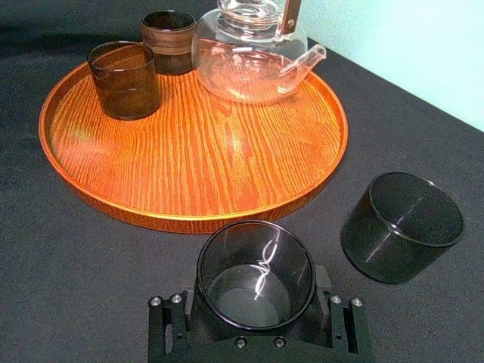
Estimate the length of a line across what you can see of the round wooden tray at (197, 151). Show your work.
Physical size ≈ 28.2 cm
Edge pixels: (42, 144), (342, 156)
Size in pixels = sqrt((342 - 42)^2 + (156 - 144)^2) = 300 px
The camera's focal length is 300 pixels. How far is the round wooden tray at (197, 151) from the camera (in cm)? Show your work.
Depth = focal length * physical size / size in pixels = 300 * 28.2 / 300 = 28.2 cm
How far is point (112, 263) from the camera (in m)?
0.22
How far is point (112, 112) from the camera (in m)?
0.32
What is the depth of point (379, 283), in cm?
22.6
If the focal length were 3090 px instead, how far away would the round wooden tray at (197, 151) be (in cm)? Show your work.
Depth = focal length * physical size / size in pixels = 3090 * 28.2 / 300 = 290.5 cm
